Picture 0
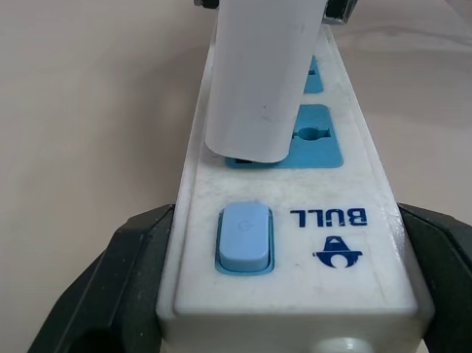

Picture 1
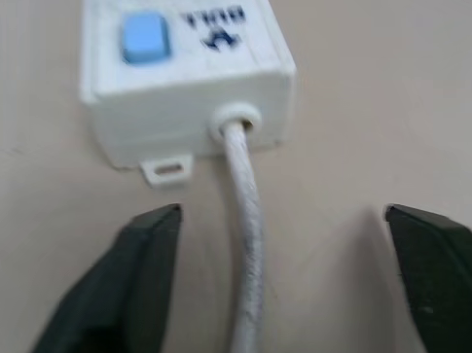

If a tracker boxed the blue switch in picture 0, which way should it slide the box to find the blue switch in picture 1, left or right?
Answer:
left
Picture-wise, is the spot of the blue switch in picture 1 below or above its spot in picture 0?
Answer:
above
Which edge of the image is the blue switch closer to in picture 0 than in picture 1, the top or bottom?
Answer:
bottom
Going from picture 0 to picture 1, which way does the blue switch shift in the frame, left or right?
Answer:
left
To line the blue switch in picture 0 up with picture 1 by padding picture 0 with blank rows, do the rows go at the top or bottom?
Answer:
bottom
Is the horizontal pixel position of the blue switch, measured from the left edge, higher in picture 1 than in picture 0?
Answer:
no
